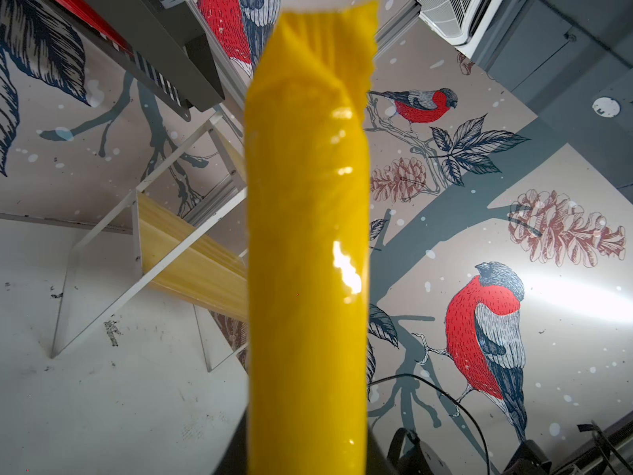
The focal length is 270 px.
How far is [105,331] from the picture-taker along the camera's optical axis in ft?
1.373

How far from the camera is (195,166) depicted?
0.665 metres

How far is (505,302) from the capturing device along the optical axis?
0.665 meters

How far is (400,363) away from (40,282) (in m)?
0.739

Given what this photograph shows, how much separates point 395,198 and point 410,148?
132 millimetres

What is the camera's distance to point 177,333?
1.826 ft

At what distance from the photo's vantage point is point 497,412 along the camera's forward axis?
65.9 centimetres

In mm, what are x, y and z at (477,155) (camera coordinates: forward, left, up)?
(692, -402, 193)

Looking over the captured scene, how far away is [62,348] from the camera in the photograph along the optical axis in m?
0.348

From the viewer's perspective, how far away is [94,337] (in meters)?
0.398

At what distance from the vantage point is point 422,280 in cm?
69.5

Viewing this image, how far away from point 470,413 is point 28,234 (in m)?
0.959

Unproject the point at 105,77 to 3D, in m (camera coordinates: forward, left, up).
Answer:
(0.387, 0.327, 0.232)

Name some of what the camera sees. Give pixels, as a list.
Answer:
- packet (306, 246)

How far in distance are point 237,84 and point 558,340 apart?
873mm

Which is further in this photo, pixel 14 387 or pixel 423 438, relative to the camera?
pixel 423 438

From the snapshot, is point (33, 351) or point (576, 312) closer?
point (33, 351)

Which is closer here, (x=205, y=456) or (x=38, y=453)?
(x=38, y=453)
